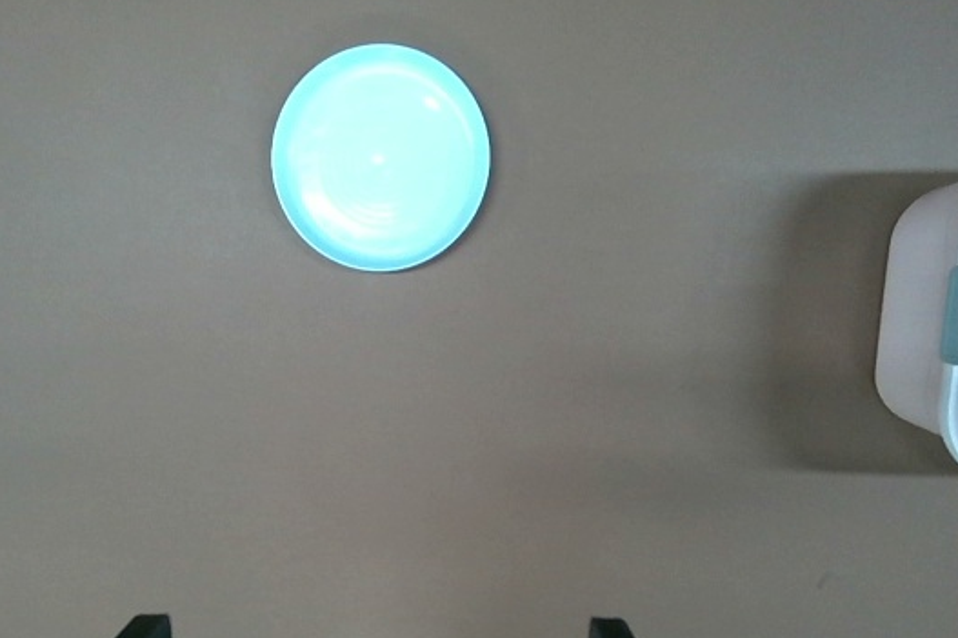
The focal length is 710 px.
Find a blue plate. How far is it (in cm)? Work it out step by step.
Position in the image: (379, 137)
Edge pixels: (380, 44), (380, 269)
Size in the image = 269 - 44 = 225 px
Actual size ~ 18.4 cm
Distance = focal length * actual size / size in the image = 710 * 18.4 / 225 = 58.1 cm
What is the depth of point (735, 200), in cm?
59.3
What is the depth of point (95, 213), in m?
0.633
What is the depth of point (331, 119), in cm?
59.9
